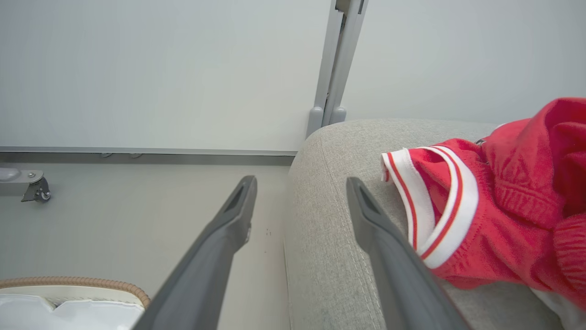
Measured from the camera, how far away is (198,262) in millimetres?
67

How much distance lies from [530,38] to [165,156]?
1.124 meters

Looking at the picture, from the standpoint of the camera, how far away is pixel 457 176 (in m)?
0.160

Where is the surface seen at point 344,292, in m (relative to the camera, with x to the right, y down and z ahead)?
(0.046, 0.115, 0.200)

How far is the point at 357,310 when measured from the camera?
18.5cm

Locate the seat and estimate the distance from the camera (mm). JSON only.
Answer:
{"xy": [329, 239], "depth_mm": 240}

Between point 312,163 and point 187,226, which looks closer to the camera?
point 312,163

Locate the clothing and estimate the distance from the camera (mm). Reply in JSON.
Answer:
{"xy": [499, 206], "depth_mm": 140}

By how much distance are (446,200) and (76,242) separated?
28.42 inches

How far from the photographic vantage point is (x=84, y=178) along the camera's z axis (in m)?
0.643

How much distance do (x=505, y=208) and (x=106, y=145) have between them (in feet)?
2.757

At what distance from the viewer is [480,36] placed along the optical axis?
548 mm

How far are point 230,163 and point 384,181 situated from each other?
595mm

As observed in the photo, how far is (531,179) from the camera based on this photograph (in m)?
0.127

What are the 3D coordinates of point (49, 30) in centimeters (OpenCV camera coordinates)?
(-51.4, -28.4, 43.8)

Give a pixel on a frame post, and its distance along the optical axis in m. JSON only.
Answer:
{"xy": [334, 84], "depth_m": 0.601}

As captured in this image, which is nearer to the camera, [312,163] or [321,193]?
[321,193]

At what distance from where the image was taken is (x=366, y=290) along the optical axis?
0.189m

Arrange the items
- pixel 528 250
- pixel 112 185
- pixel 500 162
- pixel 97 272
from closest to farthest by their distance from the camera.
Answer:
1. pixel 528 250
2. pixel 500 162
3. pixel 97 272
4. pixel 112 185

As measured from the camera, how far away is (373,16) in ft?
1.649
